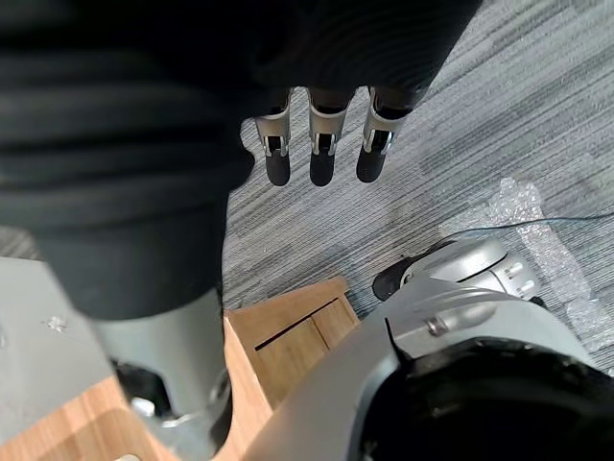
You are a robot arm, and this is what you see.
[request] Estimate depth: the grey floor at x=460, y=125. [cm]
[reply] 60.4 centimetres
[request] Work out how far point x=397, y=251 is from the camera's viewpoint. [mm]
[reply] 638 millimetres
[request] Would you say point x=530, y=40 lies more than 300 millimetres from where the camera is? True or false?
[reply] true
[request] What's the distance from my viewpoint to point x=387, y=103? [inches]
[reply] 4.7 inches
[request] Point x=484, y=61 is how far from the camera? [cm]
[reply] 59.3 centimetres
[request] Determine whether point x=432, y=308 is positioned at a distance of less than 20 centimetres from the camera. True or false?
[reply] true
